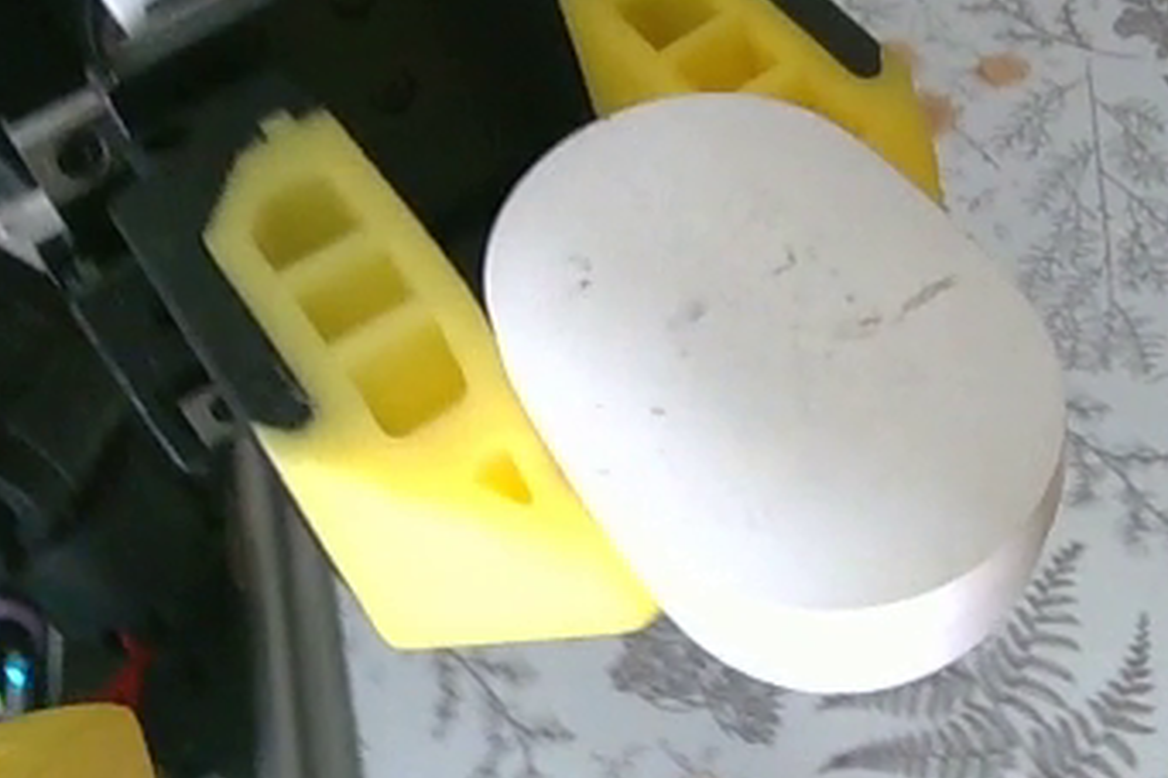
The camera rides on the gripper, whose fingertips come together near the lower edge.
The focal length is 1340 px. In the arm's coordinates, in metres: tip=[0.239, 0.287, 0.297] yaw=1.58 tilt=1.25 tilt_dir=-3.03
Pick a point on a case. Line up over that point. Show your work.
Case: pixel (775, 375)
Spot straight below the gripper: below the picture
Gap right in the picture ~ 0.009 m
Gap up in the picture ~ 0.032 m
Picture right, in the arm's axes = (cos(yaw), sin(yaw)) = (cos(1.58), sin(1.58)) = (-0.009, 1.000)
Picture up, in the arm's axes = (-sin(yaw), cos(yaw)) = (-1.000, -0.009)
Move = gap right * picture right + gap up * picture up = 0.009 * (-0.009, 1.000) + 0.032 * (-1.000, -0.009) = (-0.032, 0.009) m
Goal = tip + move = (0.239, 0.287) + (-0.032, 0.009) = (0.207, 0.296) m
Length of the move = sqrt((-0.032)**2 + 0.009**2) = 0.033 m
Lined up before moving (within 0.02 m)? 0.033 >= 0.02, so no
